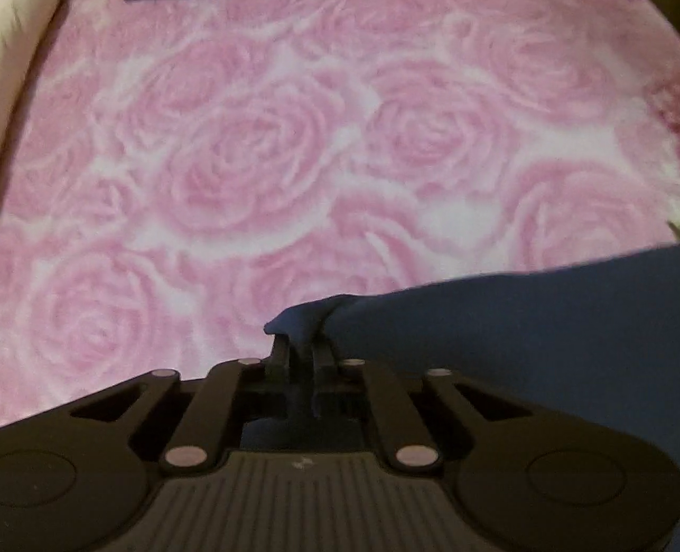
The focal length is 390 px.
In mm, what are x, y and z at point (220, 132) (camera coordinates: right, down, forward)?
(-80, -96, 246)

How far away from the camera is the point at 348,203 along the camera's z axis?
218 mm

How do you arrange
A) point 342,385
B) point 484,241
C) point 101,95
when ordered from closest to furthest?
point 342,385
point 484,241
point 101,95

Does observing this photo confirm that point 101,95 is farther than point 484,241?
Yes

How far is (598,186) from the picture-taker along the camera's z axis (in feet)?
0.663

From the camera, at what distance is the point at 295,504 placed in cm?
5.4

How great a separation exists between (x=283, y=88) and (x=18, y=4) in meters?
0.329

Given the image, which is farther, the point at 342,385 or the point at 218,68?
the point at 218,68

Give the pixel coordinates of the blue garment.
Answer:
(521, 333)

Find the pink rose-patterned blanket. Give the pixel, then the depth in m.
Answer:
[310,122], 0.238 m

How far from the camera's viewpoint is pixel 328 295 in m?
0.204

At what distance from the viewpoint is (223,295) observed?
21.0 cm

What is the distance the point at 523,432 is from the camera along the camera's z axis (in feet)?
0.225

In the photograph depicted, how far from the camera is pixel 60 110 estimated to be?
28.2 cm

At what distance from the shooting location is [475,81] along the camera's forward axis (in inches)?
9.13

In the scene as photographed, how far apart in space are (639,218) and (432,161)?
14.1 cm

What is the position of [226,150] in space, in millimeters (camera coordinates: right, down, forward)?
(-73, -81, 241)

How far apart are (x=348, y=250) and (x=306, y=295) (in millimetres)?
33

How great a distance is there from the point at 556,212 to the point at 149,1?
1.397 feet
